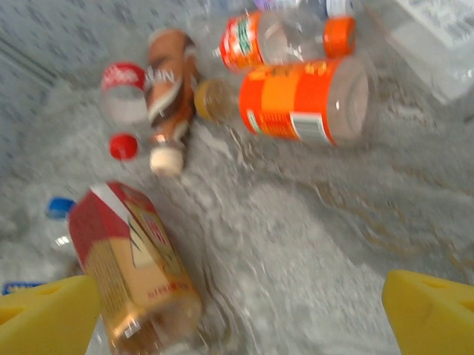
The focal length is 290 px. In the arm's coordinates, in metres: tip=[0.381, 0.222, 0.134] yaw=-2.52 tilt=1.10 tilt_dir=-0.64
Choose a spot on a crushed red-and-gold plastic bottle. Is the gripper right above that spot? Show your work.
Crushed red-and-gold plastic bottle: at (133, 266)
Going straight down, the gripper lands at: (336, 320)
Gap right in the picture ~ -0.116 m
Gap up in the picture ~ 0.037 m
Picture right, in the arm's axes = (cos(yaw), sin(yaw)) = (cos(-2.52), sin(-2.52)) = (-0.813, -0.582)
Picture up, in the arm's axes = (-sin(yaw), cos(yaw)) = (0.582, -0.813)
Move = gap right * picture right + gap up * picture up = -0.116 * (-0.813, -0.582) + 0.037 * (0.582, -0.813) = (0.116, 0.037) m
Target = tip + move = (0.381, 0.222) + (0.116, 0.037) = (0.497, 0.259) m
Distance to move = sqrt(0.116**2 + 0.037**2) = 0.122 m
Lined up (within 0.02 m)? 0.122 >= 0.02, so no
